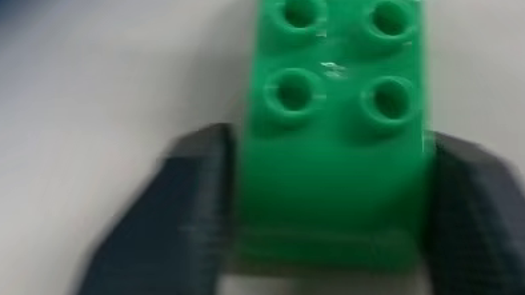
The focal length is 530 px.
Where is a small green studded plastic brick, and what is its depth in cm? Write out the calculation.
Position in the image: (335, 148)
Edges: (248, 112), (426, 126)
Apparent size = √((426 - 248)² + (126 - 112)²) = 179 px
Physical size ≈ 3.0 cm
Depth = focal length · physical size / apparent size = 530 · 3.0 / 179 = 8.9 cm
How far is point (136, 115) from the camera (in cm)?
11.1
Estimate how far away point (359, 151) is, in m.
0.086
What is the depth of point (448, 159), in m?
0.084
